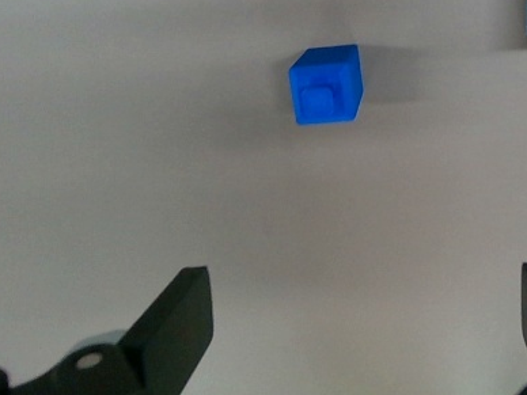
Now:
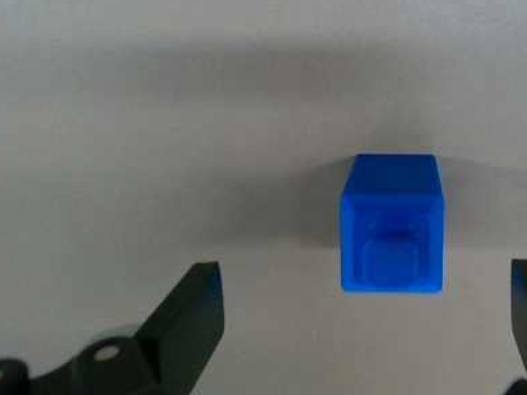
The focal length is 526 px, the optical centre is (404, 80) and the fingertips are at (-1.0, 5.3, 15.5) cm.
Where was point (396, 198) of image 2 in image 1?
[320, 66]
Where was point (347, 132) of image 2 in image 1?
[297, 36]
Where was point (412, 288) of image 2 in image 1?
[335, 118]
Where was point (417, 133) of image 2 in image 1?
[344, 31]
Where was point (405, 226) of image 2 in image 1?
[326, 82]
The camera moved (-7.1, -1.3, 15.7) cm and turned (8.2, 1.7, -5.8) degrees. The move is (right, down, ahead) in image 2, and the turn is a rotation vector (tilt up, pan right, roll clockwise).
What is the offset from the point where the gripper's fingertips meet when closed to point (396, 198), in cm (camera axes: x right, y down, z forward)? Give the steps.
Same point in image 1: (320, 66)
Lens distortion: small
Without the rotation = (320, 66) rotated by (-8.2, -1.7, 5.8) degrees = (301, 132)
Disparity in x = 301 − 396 = -95 px
Pixels from centre = 301 − 404 = -103 px
Depth = (focal length × move right − pixels from centre × move ahead) / disparity = (526 × (-7.1) − (-103) × 15.7) / (-95) = (-3734.6 − (-1617.1)) / (-95) = -2117.5 / (-95) = 22.3 cm
Right of the camera = (x − centre x) × depth / focal length = (396 − 404) × 22.3 / 526 = -0.3 cm
Down from the camera = (y − centre y) × depth / focal length = (198 − 80) × 22.3 / 526 = 5.0 cm
From the fingertips = (right, down, depth) − fingertips = (-0.3, 5.0, 22.3) − (-1.0, 5.3, 15.5) = (0.7, -0.3, 6.8) cm
Between the fingers? no
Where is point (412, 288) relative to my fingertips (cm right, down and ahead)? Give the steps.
Same point in image 1: (335, 118)
Lens distortion: small
Without the rotation = (335, 118) rotated by (-8.2, -1.7, 5.8) degrees = (310, 187)
Disparity in x = 310 − 412 = -102 px
Pixels from centre = 310 − 404 = -94 px
Depth = (focal length × move right − pixels from centre × move ahead) / disparity = (526 × (-7.1) − (-94) × 15.7) / (-102) = (-3734.6 − (-1475.8)) / (-102) = -2258.8 / (-102) = 22.1 cm
Right of the camera = (x − centre x) × depth / focal length = (412 − 404) × 22.1 / 526 = 0.3 cm
Down from the camera = (y − centre y) × depth / focal length = (288 − 80) × 22.1 / 526 = 8.7 cm
From the fingertips = (right, down, depth) − fingertips = (0.3, 8.7, 22.1) − (-1.0, 5.3, 15.5) = (1.3, 3.4, 6.6) cm
Between the fingers? no
